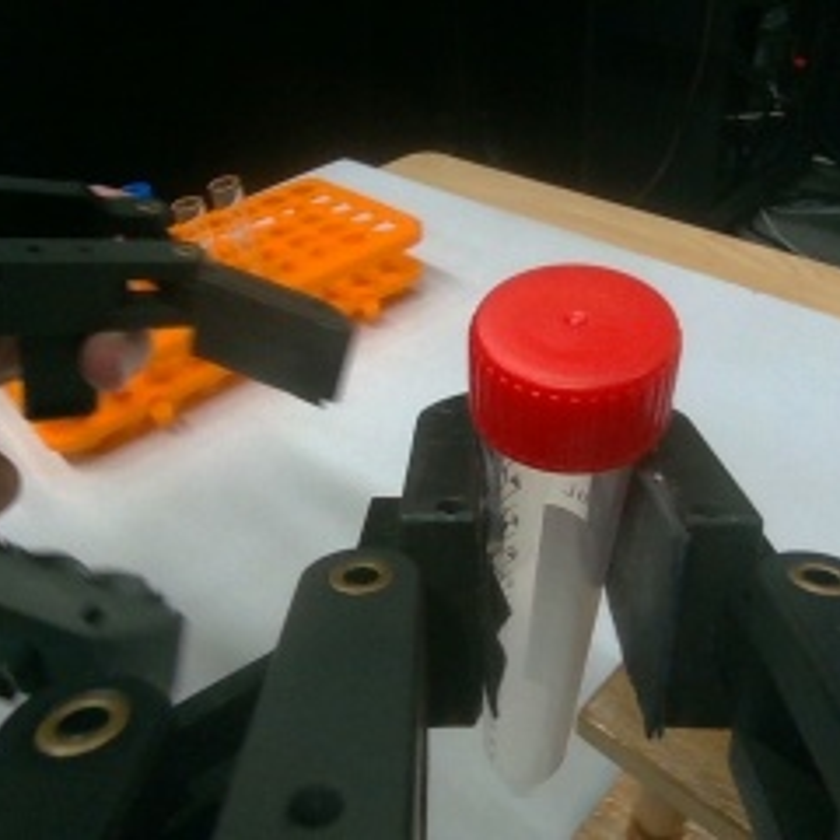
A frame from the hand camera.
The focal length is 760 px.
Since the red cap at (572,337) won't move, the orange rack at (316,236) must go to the right in the image to meet it.
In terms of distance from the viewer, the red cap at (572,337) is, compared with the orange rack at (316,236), closer.
